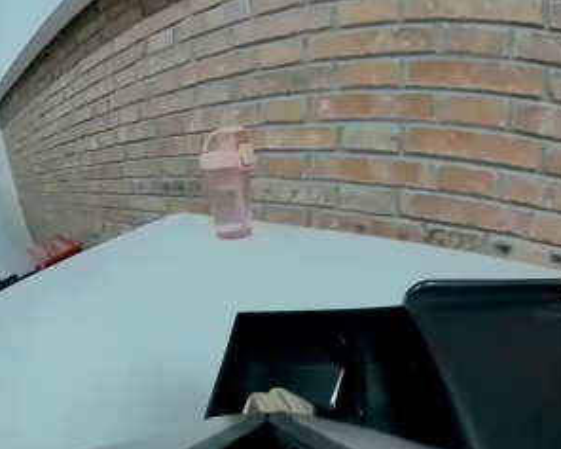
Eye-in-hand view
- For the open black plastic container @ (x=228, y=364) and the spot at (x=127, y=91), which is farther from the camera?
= spot at (x=127, y=91)
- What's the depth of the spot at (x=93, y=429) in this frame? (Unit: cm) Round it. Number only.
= 16
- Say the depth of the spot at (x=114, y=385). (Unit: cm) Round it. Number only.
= 21
